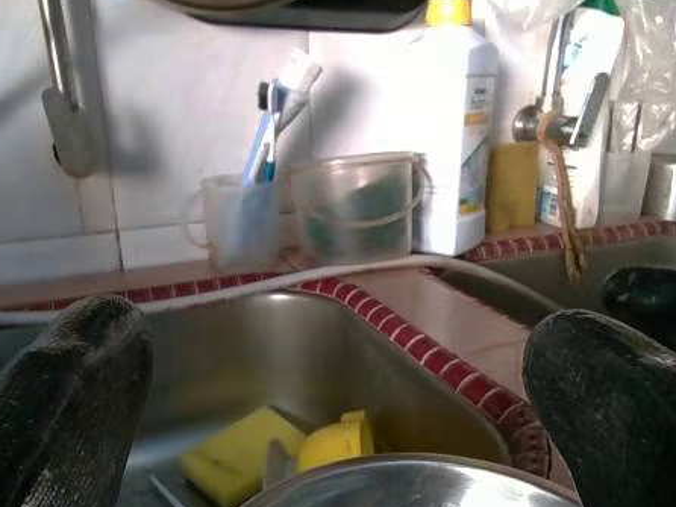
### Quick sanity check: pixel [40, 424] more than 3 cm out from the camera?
yes

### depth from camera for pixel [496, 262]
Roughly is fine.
approximately 62 cm

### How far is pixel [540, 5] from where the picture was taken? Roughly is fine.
approximately 66 cm

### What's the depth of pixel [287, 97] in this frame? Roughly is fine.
approximately 51 cm

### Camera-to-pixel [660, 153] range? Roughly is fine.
approximately 75 cm

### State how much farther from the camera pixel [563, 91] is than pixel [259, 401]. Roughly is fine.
approximately 12 cm

